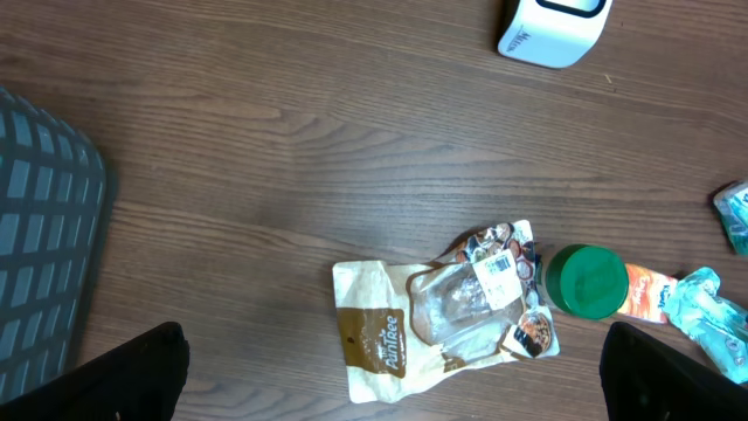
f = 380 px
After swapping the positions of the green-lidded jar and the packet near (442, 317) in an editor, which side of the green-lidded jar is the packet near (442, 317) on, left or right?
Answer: right
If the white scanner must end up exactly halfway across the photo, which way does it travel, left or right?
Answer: left
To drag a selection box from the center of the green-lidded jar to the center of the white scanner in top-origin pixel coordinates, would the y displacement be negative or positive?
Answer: negative
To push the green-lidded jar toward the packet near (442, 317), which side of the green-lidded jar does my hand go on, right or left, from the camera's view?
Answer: right
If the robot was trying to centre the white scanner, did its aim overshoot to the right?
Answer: no
